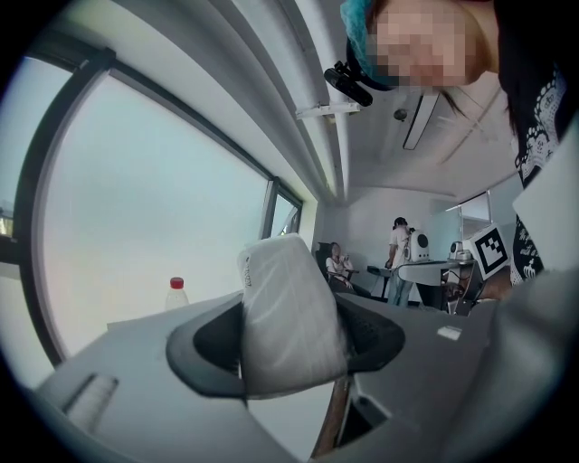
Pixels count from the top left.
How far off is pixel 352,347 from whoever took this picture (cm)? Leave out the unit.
7.2
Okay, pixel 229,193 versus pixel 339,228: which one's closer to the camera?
pixel 229,193
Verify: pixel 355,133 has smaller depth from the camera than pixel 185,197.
Nope.
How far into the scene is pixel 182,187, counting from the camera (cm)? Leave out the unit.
67.9
